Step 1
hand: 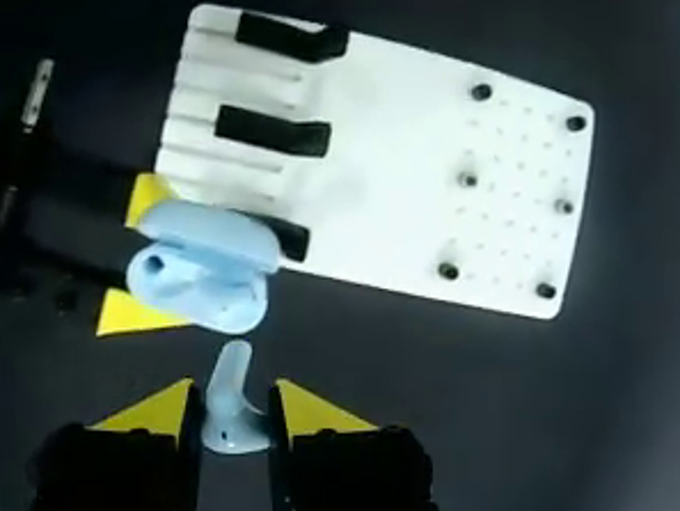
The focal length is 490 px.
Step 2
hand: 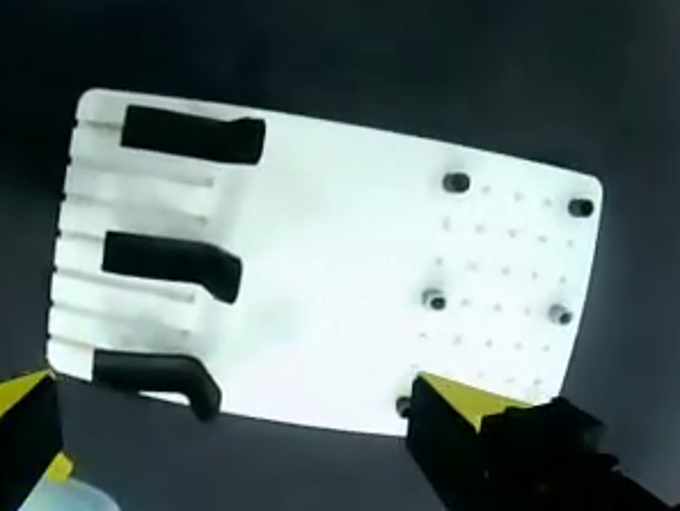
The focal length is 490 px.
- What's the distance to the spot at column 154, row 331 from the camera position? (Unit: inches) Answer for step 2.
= 9.3
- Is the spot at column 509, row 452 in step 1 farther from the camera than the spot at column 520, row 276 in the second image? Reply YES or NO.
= YES
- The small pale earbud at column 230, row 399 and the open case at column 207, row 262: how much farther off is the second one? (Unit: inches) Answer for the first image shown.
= 2.2
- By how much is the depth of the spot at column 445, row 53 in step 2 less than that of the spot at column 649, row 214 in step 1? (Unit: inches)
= 3.9
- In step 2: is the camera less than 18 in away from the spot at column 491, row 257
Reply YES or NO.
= YES
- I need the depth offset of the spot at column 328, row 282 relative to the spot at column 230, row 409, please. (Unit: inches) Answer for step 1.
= 8.5
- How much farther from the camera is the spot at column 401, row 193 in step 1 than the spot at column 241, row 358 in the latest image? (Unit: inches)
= 2.6
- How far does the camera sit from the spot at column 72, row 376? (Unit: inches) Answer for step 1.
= 12.1
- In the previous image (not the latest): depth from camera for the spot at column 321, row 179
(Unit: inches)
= 11.9
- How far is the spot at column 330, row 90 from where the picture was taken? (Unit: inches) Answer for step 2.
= 9.4
